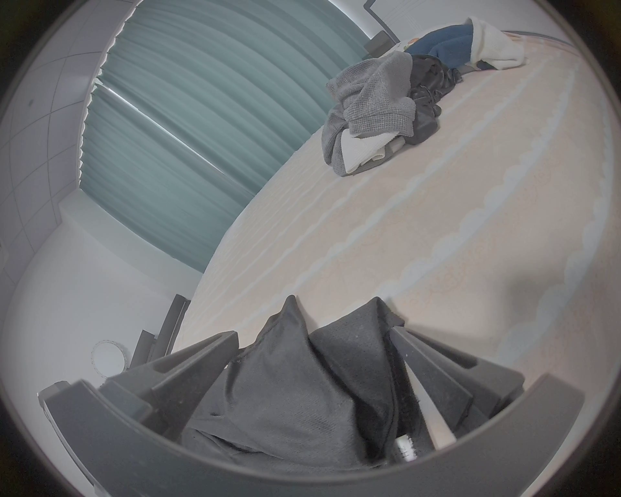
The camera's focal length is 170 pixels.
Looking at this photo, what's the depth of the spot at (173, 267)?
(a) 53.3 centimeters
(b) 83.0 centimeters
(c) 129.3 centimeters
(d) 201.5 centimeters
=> d
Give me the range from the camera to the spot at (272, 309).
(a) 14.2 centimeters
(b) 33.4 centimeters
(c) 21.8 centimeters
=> c
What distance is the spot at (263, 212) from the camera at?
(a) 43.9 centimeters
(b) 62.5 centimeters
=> b
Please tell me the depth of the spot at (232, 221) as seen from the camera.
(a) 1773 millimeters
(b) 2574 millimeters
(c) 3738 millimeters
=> a
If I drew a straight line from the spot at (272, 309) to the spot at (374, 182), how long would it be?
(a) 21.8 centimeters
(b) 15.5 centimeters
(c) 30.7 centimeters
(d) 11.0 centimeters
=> a
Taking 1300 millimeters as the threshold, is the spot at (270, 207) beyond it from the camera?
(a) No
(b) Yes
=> a
